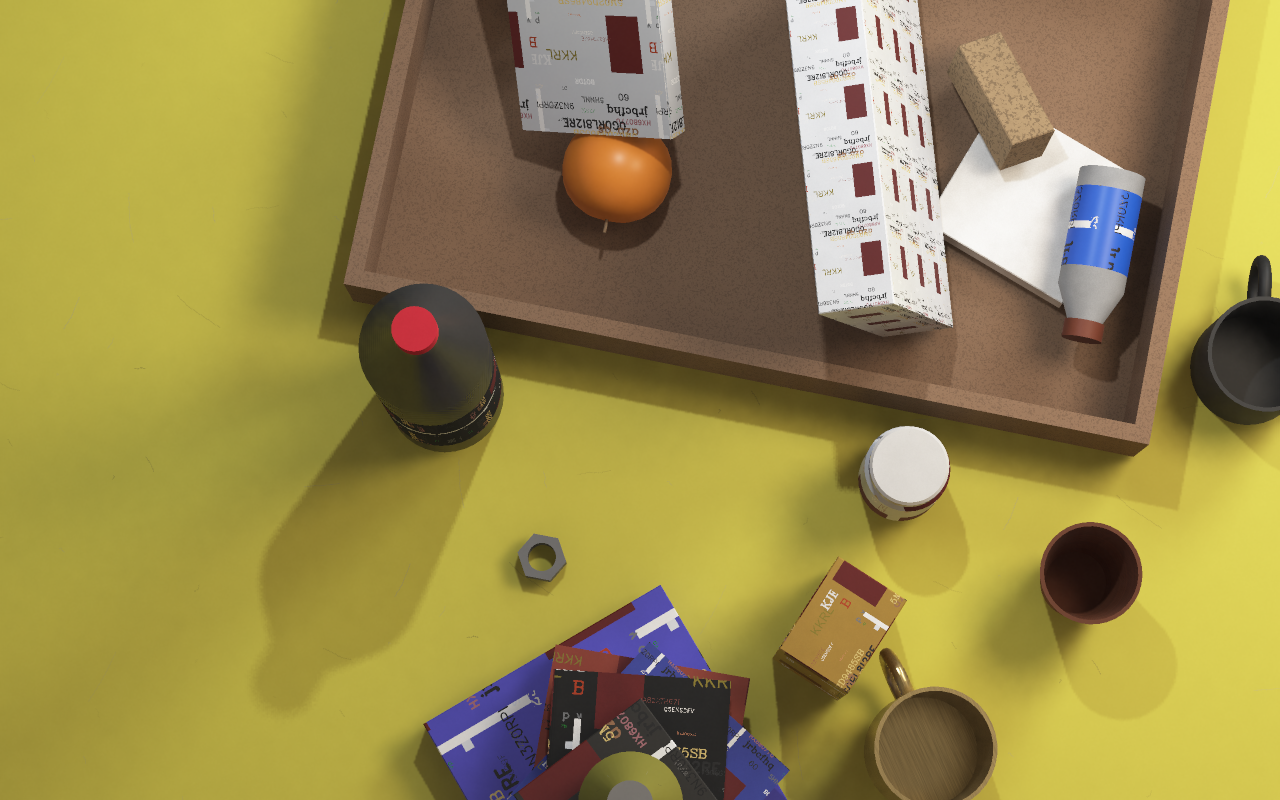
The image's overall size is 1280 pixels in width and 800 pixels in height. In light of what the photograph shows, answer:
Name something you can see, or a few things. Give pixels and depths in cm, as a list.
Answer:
- box (839, 629): 220.0 cm
- cup (1090, 573): 232.9 cm

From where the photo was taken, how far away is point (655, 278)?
7.750 ft

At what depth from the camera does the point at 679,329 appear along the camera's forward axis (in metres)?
2.36

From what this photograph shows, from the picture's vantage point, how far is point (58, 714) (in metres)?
2.32

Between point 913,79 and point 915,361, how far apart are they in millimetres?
213

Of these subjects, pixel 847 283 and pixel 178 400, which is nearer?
pixel 847 283

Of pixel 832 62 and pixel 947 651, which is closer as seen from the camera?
pixel 832 62

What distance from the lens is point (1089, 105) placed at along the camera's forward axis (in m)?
2.38

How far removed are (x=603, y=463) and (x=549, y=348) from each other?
0.10 metres

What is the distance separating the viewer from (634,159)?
90.31 inches

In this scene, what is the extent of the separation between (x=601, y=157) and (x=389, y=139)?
15.8 centimetres

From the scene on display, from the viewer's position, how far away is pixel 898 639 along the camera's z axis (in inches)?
91.62

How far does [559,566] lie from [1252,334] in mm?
551

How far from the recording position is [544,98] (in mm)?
2309

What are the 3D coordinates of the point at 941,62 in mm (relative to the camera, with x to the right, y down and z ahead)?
(230, -258, 2384)

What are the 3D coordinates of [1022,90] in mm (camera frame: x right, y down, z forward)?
(284, -230, 2316)

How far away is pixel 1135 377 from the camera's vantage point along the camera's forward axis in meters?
2.33
